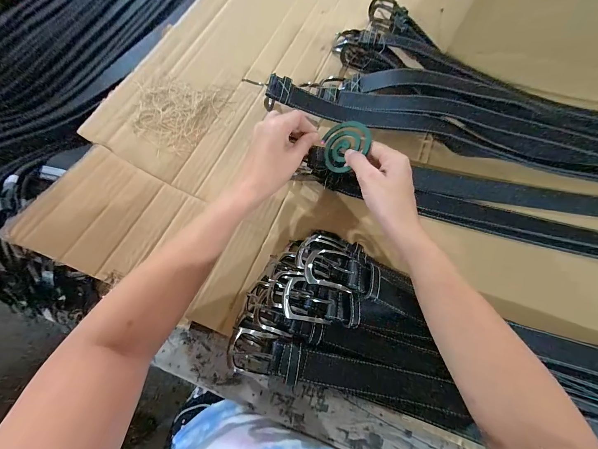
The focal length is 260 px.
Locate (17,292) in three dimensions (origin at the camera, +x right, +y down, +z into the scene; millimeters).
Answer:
(-337, 82, 313)

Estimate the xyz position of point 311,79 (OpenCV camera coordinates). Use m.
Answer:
(0.023, -0.273, 0.494)

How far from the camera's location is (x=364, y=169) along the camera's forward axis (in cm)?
29.6

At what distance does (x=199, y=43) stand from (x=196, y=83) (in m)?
0.077

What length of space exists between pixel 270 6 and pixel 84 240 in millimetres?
533

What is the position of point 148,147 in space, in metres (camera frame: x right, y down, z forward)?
(-0.222, -0.113, 0.386)

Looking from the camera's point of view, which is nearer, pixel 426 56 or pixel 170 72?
pixel 170 72

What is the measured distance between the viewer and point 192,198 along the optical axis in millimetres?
388

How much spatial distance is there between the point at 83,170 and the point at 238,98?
254mm

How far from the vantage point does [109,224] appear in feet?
1.107

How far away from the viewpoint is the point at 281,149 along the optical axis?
0.302 meters

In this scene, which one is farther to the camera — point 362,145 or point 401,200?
point 362,145

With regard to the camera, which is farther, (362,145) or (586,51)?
(586,51)

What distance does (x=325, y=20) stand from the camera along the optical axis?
1.793 ft

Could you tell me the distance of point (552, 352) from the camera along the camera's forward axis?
1.678 ft

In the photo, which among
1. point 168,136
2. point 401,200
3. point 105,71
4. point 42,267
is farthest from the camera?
point 105,71

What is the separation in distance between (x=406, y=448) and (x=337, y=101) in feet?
1.584

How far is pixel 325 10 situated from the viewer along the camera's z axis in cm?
55.4

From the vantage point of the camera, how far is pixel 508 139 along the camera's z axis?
43.7cm

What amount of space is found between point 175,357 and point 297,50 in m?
0.561

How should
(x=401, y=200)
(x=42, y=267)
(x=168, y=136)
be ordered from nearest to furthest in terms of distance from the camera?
(x=401, y=200), (x=42, y=267), (x=168, y=136)

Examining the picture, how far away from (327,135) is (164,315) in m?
0.295

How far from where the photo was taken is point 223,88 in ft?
1.465
